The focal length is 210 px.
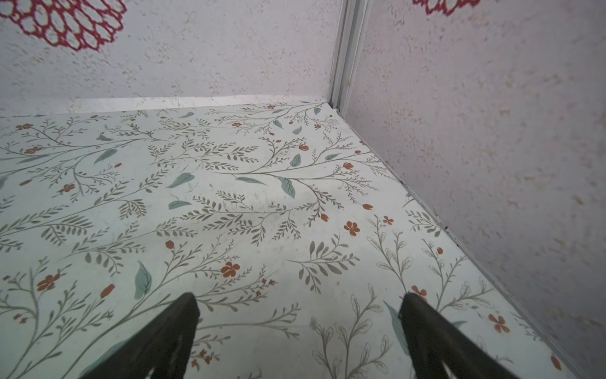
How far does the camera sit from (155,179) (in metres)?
0.26

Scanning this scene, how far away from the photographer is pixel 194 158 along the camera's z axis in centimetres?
29.5

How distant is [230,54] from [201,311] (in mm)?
413

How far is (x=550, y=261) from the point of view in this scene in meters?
0.20

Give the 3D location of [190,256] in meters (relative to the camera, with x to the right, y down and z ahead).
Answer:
(-0.101, 0.061, 0.193)

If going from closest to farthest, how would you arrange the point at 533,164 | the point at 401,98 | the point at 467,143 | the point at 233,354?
the point at 233,354, the point at 533,164, the point at 467,143, the point at 401,98

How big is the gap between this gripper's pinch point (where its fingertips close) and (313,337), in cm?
8.3

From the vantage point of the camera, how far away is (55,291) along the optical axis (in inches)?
6.44

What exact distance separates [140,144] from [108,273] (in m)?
0.19

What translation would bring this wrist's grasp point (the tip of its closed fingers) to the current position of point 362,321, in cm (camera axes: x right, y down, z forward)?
(4.8, 5.0, 7.3)

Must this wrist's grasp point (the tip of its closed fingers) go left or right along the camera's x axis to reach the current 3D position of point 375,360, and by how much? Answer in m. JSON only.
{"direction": "right", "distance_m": 0.052}

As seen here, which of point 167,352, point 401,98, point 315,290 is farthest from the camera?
point 401,98

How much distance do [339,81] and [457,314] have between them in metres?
0.46

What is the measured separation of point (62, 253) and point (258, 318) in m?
0.18

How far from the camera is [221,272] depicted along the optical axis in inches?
7.29

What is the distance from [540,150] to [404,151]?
0.17 m

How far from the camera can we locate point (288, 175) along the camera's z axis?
0.938ft

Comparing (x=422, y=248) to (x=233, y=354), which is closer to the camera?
(x=233, y=354)

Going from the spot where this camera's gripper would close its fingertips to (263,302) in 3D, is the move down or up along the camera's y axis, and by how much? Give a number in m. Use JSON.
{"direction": "down", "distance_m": 0.038}

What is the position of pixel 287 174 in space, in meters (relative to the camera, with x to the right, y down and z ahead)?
(-0.019, -0.014, 0.287)

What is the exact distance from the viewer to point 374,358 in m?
0.15

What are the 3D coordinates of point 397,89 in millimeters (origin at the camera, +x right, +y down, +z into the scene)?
(164, -153, 359)

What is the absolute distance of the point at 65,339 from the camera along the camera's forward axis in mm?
144

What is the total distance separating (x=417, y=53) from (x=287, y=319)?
36.8cm

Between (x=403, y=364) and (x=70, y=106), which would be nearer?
(x=403, y=364)

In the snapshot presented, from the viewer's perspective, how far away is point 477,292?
7.54 inches

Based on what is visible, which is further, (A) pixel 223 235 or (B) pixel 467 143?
(B) pixel 467 143
